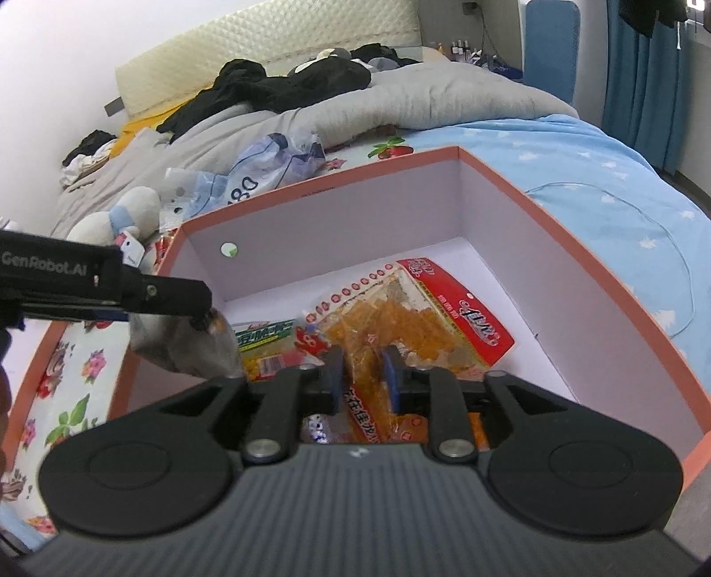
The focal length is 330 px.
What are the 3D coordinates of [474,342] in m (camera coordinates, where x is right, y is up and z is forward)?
(0.063, -0.038, 0.175)

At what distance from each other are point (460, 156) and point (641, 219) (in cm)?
30.2

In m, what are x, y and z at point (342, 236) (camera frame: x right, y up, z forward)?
(-0.020, 0.041, 0.356)

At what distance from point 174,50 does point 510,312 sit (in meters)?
2.059

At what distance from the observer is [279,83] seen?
77.2 cm

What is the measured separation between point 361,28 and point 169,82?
44.83 inches

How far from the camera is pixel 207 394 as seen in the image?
0.078 metres

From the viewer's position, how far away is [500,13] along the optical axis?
1253 millimetres

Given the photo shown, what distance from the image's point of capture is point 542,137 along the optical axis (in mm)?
549

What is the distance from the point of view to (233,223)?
32.3 cm

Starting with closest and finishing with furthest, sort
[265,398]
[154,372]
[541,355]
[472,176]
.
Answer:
[265,398]
[154,372]
[541,355]
[472,176]

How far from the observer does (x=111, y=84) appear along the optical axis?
1.377 metres

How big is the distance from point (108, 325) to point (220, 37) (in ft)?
5.724

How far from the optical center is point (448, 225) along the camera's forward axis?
0.367 meters

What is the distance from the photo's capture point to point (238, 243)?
13.29 inches

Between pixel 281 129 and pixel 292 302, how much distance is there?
1.425 ft

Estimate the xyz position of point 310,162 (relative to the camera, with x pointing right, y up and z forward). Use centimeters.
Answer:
(-8.7, 19.3, 54.1)

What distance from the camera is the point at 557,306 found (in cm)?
21.2

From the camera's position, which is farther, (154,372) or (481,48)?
(481,48)

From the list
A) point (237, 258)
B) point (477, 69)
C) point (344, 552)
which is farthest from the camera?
point (477, 69)

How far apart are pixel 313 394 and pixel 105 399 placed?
37.9 centimetres

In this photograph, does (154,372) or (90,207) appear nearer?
(154,372)

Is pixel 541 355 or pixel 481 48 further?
pixel 481 48
